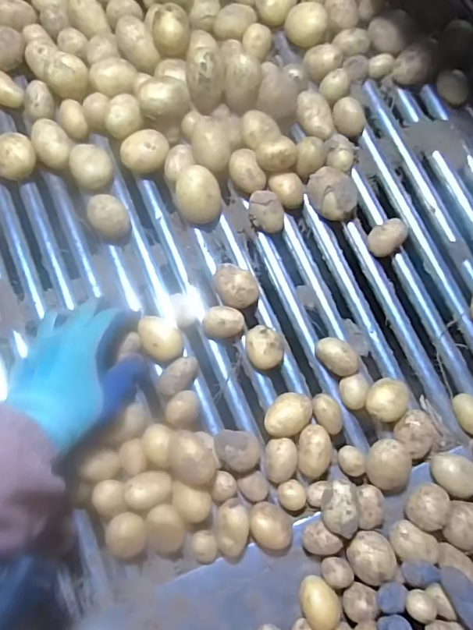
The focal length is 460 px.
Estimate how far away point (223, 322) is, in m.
0.450
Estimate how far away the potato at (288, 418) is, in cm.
44.2
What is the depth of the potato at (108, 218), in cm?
48.9
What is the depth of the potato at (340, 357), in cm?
45.4
